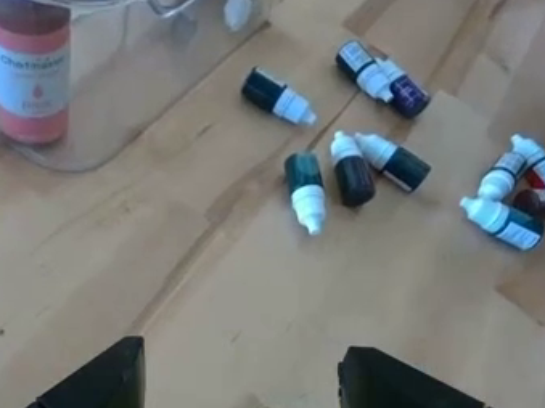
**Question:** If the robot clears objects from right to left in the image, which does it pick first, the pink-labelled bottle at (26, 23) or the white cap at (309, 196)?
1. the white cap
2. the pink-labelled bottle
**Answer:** 1.

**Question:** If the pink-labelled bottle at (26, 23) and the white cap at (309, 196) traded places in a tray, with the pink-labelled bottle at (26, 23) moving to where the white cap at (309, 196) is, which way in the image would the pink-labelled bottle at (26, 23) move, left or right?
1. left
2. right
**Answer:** 2.

